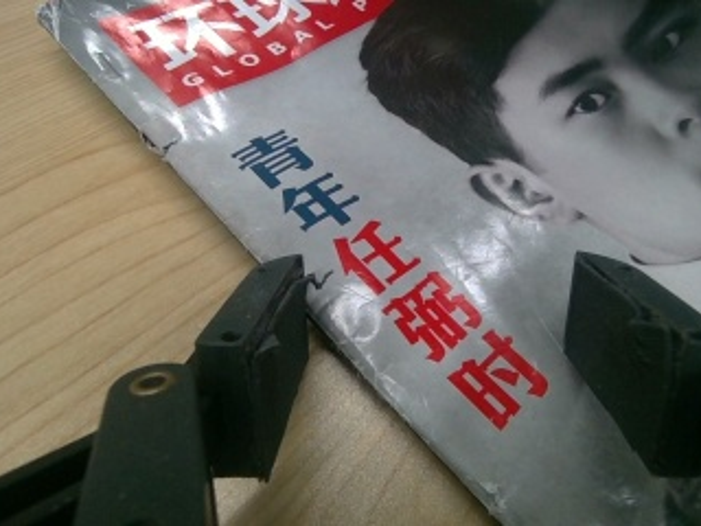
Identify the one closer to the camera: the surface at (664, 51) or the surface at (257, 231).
surface at (257, 231)
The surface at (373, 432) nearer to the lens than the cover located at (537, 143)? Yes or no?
Yes.
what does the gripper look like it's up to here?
It seems to be reaching down toward a magazine, possibly to pick it up.
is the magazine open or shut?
It's shut, with a cover facing up.
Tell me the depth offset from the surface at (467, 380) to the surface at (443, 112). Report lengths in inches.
1.6
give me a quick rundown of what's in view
A glossy, somewhat worn magazine lies on a light wood-grain surface, with a black-and-white portrait and blue and red Chinese characters on its grey cover. A red banner with white lettering runs along the top of the cover. Two dark gripper fingers come in from the left and right sides of the view.
